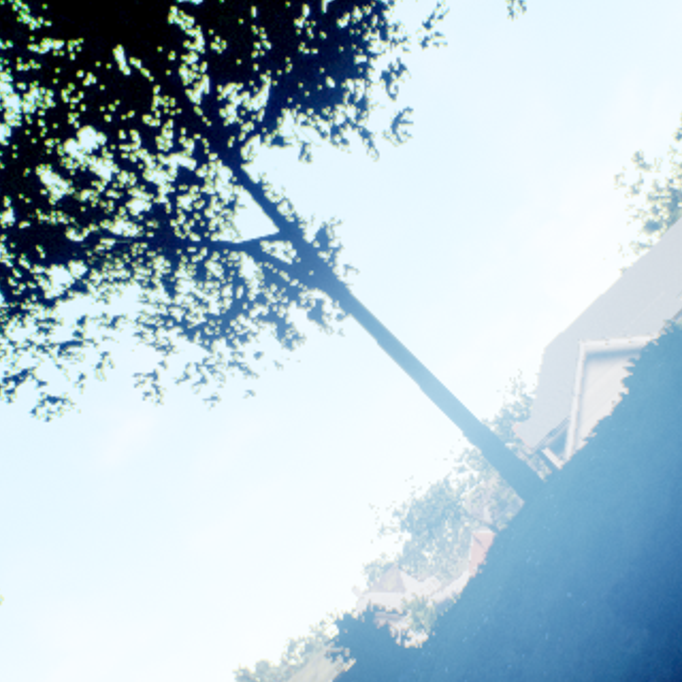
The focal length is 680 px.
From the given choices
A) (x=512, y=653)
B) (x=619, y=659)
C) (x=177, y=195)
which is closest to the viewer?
(x=619, y=659)

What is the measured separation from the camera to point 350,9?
21.3 metres

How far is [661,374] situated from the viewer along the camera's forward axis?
943cm

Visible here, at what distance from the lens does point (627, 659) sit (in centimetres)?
519

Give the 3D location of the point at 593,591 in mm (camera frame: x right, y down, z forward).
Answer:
(2626, 2621, 6556)

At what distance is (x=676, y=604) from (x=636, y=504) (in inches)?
84.7

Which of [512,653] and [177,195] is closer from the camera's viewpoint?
[512,653]

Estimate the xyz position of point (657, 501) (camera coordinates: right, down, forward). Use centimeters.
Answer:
(329, 168, 656)

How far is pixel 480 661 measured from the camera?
26.7 feet

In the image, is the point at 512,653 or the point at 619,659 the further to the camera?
the point at 512,653

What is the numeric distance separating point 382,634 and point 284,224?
45.0 feet

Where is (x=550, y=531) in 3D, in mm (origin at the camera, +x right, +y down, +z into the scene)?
(3049, 2791, 9325)

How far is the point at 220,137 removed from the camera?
61.7 ft

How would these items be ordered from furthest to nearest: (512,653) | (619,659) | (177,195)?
1. (177,195)
2. (512,653)
3. (619,659)

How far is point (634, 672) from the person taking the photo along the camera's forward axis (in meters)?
4.91

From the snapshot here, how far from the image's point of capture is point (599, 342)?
33143mm

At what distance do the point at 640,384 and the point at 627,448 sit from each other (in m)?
1.81

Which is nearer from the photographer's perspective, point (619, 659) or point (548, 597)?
point (619, 659)

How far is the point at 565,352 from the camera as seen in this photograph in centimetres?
4665

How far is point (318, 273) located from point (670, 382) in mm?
12240

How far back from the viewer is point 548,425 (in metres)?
34.8

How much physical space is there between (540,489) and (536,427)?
23.6 meters

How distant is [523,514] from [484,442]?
4752 millimetres
